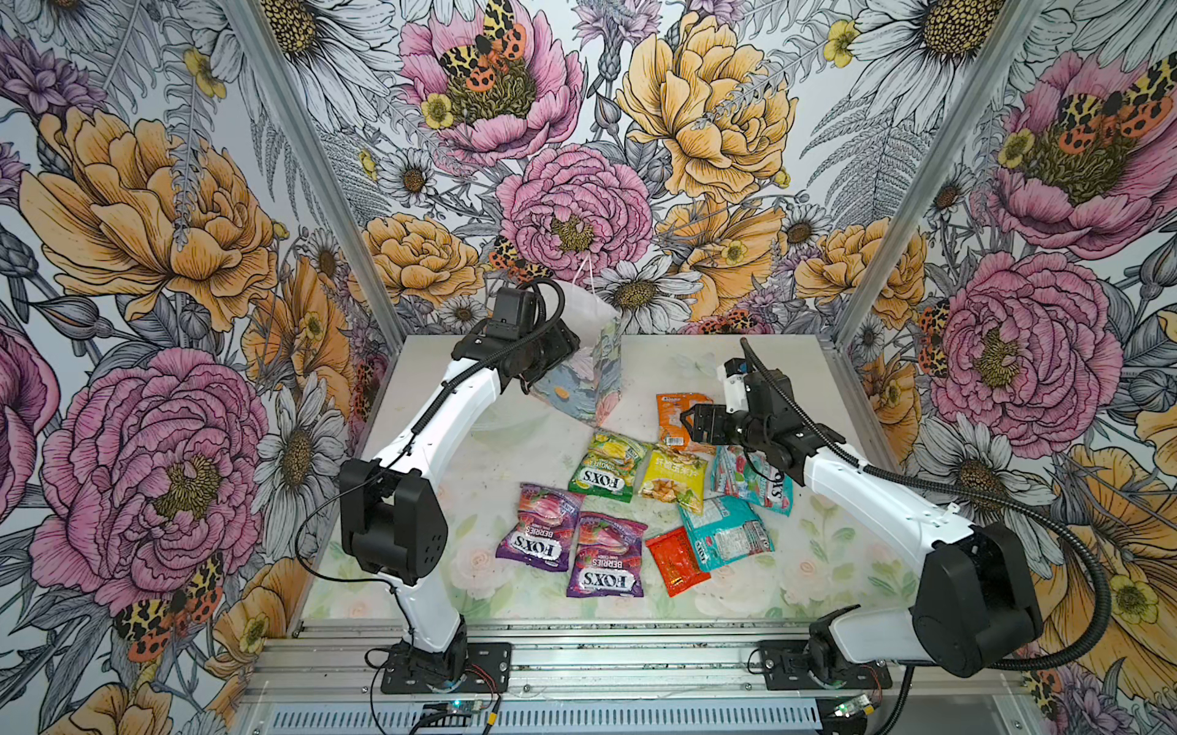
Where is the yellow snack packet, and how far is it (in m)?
(673, 476), 0.943 m
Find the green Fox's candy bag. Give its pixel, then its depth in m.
(609, 470), 0.954 m
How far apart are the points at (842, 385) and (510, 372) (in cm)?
90.4
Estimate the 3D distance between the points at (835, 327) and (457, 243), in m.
1.002
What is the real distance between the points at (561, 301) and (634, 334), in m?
0.591
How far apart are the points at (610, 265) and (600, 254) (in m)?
0.039
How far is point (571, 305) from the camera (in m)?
1.002
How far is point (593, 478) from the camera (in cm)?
95.3
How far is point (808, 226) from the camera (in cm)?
103.6
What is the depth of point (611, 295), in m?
1.177
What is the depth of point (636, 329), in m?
1.270
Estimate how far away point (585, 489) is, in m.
0.953
